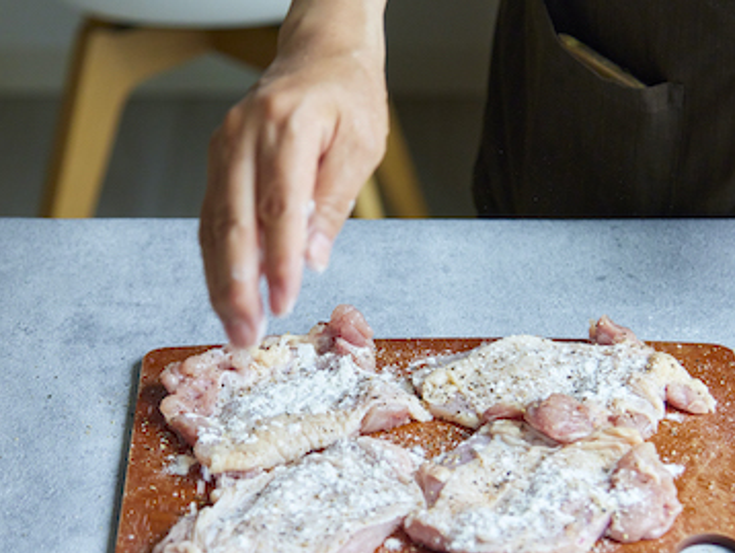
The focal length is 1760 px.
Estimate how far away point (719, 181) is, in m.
1.168
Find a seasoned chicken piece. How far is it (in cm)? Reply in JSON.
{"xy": [563, 383], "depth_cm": 99.4}
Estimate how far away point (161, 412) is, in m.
0.993
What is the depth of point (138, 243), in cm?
114.4
